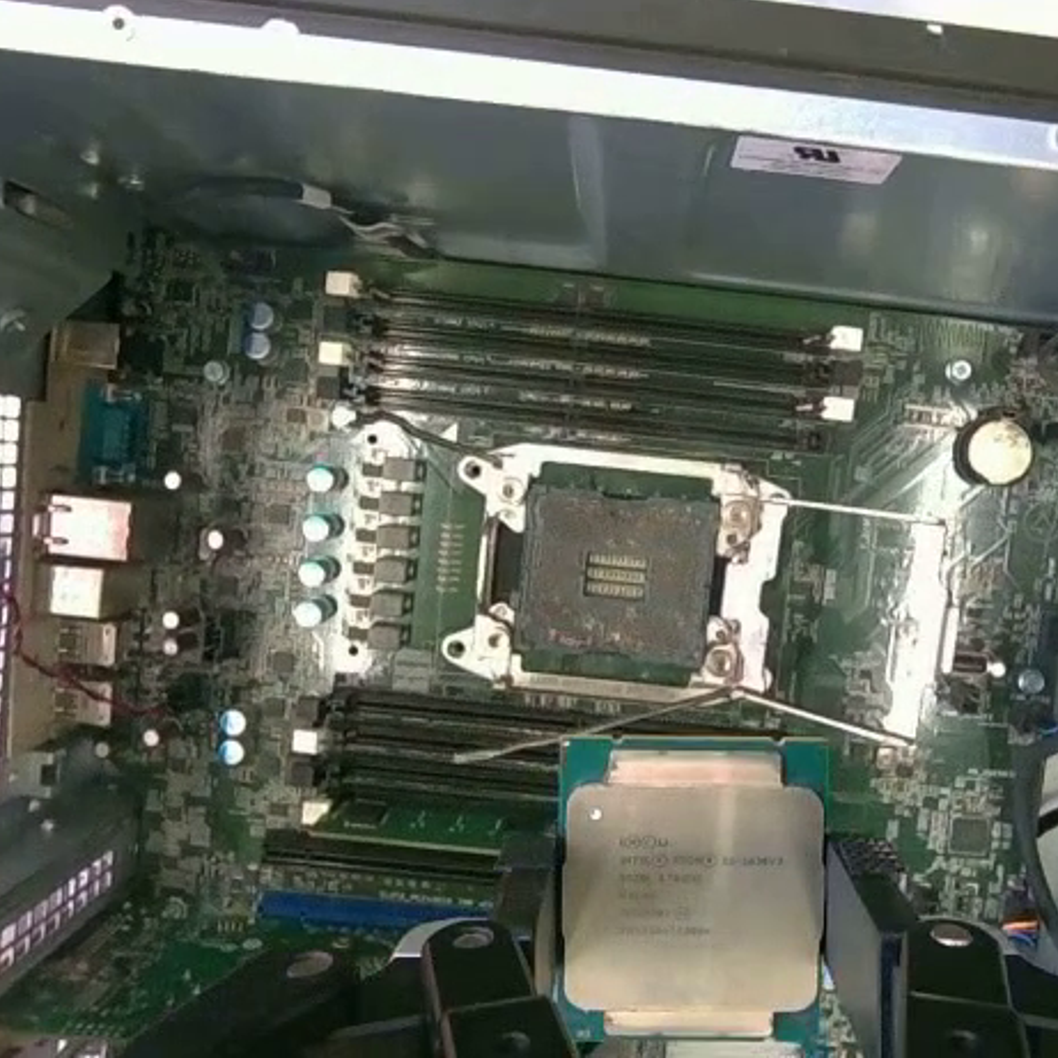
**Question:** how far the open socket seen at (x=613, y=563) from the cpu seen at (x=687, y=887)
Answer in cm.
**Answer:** 14.6

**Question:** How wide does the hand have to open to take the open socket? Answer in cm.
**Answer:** 8.7

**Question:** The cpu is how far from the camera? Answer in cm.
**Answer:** 14.6

